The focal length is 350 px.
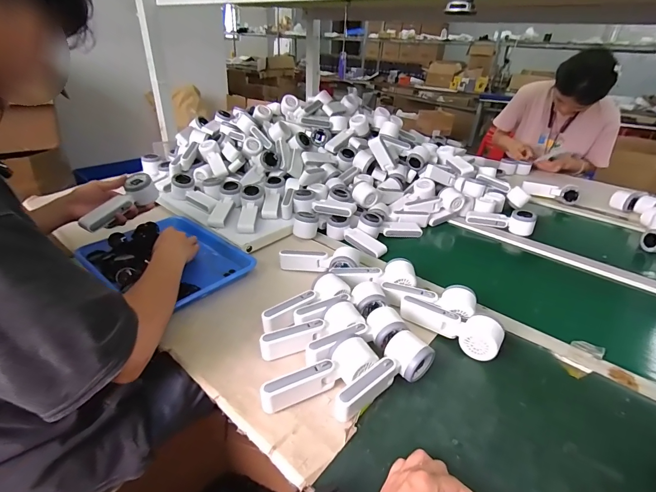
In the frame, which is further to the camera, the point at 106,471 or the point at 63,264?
the point at 106,471

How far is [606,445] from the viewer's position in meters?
0.447

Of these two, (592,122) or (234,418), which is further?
(592,122)

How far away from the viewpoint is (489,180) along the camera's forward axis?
1.082 metres

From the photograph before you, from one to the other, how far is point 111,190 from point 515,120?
1632mm

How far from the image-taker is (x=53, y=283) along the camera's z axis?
363 millimetres

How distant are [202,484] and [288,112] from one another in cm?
111.2

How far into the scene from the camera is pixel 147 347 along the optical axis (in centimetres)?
45.0

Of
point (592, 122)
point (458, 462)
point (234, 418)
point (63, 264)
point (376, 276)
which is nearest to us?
point (63, 264)

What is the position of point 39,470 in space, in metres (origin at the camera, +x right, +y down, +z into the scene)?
(-0.436, 0.338, 0.530)

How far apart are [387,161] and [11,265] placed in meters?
0.890

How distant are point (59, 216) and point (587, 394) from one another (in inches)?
38.18

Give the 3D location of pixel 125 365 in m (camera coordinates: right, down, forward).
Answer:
(-0.237, 0.140, 0.411)

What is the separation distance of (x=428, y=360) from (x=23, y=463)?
61.9 cm

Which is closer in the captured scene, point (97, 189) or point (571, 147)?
point (97, 189)

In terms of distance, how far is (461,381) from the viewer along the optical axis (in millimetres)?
526

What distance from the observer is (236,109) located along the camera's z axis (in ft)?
4.219

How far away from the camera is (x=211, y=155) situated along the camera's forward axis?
1.060 m

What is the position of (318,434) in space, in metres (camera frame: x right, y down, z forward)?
(-0.012, 0.238, 0.442)

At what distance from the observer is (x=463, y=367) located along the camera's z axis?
1.791 feet

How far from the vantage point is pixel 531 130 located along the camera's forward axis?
1.573m

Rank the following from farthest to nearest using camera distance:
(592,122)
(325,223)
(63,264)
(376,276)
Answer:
1. (592,122)
2. (325,223)
3. (376,276)
4. (63,264)

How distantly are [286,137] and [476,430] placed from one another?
90.3 cm
